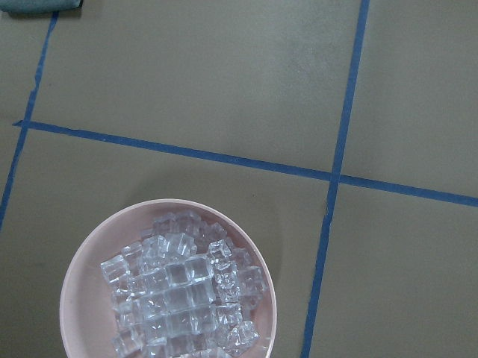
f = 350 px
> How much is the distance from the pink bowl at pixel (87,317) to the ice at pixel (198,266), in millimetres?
roughly 125 mm
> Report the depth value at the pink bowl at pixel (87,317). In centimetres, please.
roughly 35 cm
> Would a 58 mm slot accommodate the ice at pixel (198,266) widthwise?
yes
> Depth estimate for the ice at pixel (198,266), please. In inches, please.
roughly 14 in
